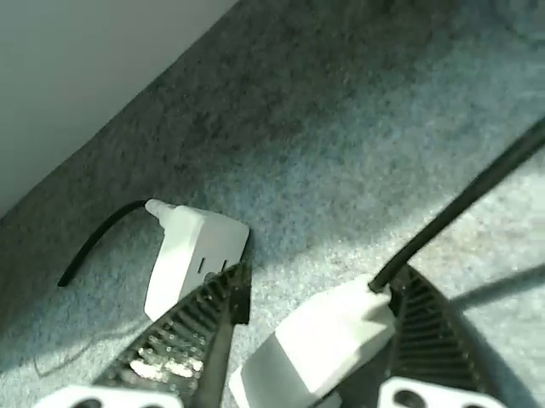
What's the range from the camera to the spot at pixel column 286, row 134? (Unit: cm) Answer in JSON.
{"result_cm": 15.3}
Need depth of the spot at pixel column 519, row 323 from the camera. (Unit: cm) Answer in JSON.
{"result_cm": 9.5}
Need the closer of the spot at pixel column 527, row 274 and the spot at pixel column 429, row 53 to the camera. Answer in JSON.
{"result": "spot at pixel column 527, row 274"}
the depth at the spot at pixel column 186, row 227? (Unit: cm) Answer in JSON.
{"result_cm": 14.2}
What's the depth of the spot at pixel column 107, row 149 in this frame? (Unit: cm) Answer in JSON.
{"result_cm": 24.6}
Give me the range from the camera to the spot at pixel column 28, row 85. (Unit: cm) Answer in JSON.
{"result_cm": 21.8}
